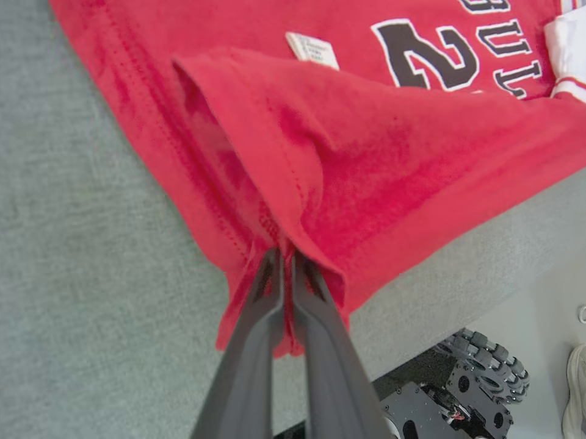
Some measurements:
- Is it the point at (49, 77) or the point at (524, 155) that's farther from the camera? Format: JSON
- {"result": "point at (524, 155)"}
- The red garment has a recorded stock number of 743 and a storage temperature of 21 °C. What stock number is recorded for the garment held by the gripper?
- Stock number 743
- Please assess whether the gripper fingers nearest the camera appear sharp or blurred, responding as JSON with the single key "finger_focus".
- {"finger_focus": "blurred"}
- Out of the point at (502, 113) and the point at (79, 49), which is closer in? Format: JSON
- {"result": "point at (79, 49)"}
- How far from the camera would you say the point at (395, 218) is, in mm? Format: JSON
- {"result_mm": 148}
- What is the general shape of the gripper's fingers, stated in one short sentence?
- The fingers are long and narrow.
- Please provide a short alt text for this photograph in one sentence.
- A robotic gripper pinches the edge of a red garment lying on a grey fabric surface.
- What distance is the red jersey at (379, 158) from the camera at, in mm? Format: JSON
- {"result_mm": 144}
